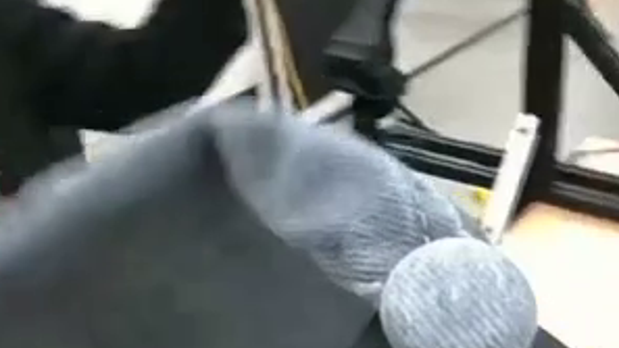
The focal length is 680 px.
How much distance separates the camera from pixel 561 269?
66.5cm

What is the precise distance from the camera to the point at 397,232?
0.093 meters

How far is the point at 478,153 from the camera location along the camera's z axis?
874 mm

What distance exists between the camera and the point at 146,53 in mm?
650

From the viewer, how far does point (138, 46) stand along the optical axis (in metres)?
0.653

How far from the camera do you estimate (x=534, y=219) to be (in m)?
0.754

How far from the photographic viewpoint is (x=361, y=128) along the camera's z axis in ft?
2.949

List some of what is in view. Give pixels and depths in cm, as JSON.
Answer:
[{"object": "top button", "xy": [457, 309], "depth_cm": 7.4}]

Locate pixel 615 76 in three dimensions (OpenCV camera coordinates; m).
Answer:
(0.312, -0.100, 0.659)

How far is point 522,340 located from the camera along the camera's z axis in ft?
0.245
